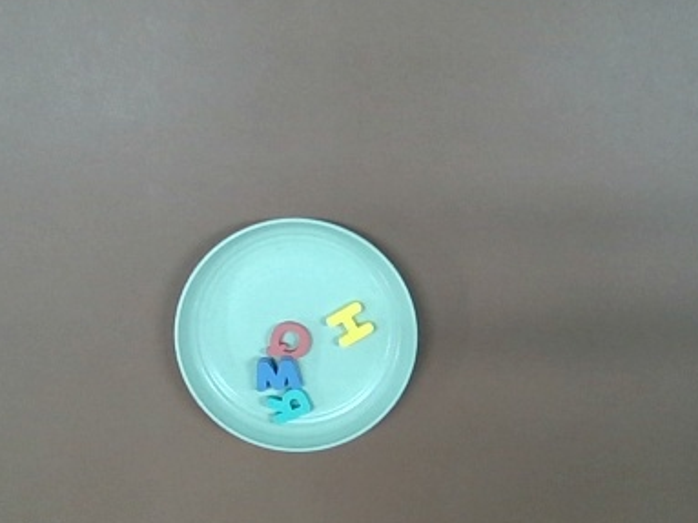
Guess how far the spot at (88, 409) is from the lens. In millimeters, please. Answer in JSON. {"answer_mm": 607}
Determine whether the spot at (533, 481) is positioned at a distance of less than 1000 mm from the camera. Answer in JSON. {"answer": true}
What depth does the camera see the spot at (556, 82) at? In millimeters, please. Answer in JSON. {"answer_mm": 577}
